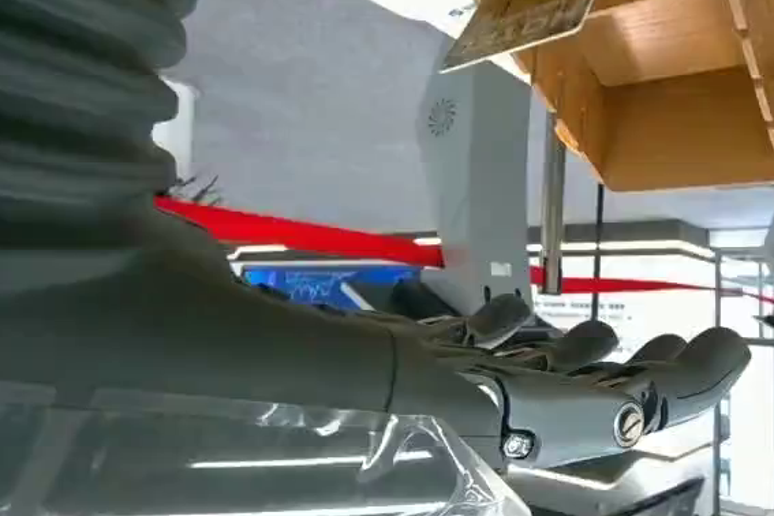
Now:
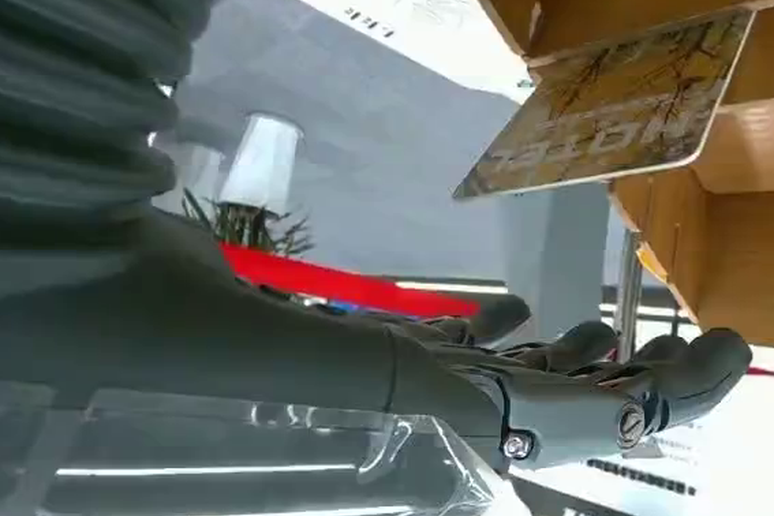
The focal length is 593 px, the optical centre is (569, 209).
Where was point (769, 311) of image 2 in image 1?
[652, 165]
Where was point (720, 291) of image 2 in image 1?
[616, 155]
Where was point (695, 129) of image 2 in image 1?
[579, 14]
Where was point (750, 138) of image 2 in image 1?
[628, 40]
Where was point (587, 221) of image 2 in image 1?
[508, 156]
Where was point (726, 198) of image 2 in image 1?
[616, 89]
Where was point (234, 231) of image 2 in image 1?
hidden
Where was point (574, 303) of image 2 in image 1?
[502, 233]
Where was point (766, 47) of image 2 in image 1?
out of view
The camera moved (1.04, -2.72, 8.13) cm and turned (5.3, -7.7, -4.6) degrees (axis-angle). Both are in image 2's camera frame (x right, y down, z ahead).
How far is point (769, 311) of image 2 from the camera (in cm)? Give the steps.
Same point in image 1: (652, 165)
Lens distortion: small
Without the rotation = (652, 165) rotated by (-5.3, 7.7, 4.6) degrees = (736, 230)
Disparity in y = 230 - 311 = -81 px
Pixels from centre = 230 - 209 = 21 px
Depth = (focal length * move down - pixels from centre * move ahead) / disparity = (593 * (-2.72) - 21 * 8.13) / (-81) = (-1612.96 - 170.73) / (-81) = -1783.69 / (-81) = 22.0 cm
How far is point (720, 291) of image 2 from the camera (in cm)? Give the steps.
Same point in image 1: (616, 155)
Lens distortion: small
Without the rotation = (616, 155) rotated by (-5.3, 7.7, 4.6) degrees = (699, 217)
Disparity in y = 217 - 291 = -74 px
Pixels from centre = 217 - 209 = 8 px
Depth = (focal length * move down - pixels from centre * move ahead) / disparity = (593 * (-2.72) - 8 * 8.13) / (-74) = (-1612.96 - 65.04) / (-74) = -1678 / (-74) = 22.7 cm
